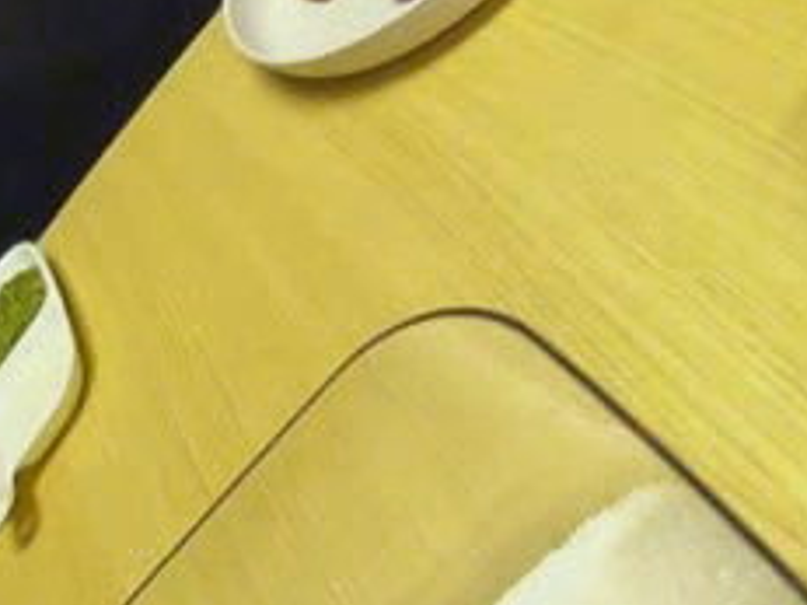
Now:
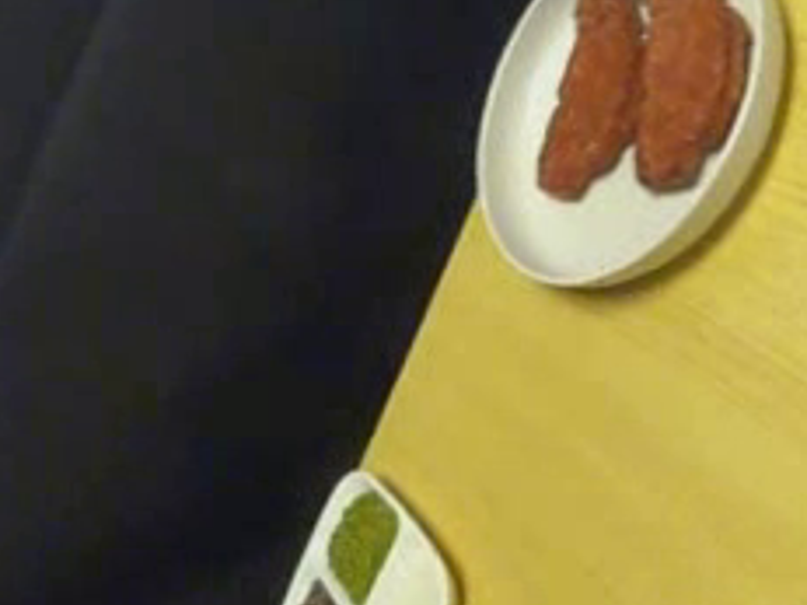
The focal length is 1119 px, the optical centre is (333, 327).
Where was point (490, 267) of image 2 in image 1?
[214, 53]
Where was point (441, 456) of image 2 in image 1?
[111, 241]
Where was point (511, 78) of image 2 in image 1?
out of view
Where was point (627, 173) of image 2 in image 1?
out of view
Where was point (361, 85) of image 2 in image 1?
out of view
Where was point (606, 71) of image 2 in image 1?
out of view
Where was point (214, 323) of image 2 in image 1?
out of view
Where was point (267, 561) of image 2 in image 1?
out of view
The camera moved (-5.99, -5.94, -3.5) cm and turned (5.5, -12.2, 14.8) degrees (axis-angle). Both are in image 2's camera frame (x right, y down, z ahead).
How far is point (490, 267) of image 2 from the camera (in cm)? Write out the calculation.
Same point in image 1: (214, 53)
Lens distortion: too large to triangulate
Depth ≈ 61.8 cm
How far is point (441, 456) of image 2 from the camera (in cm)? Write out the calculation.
Same point in image 1: (111, 241)
Lens distortion: too large to triangulate
Depth ≈ 61.1 cm
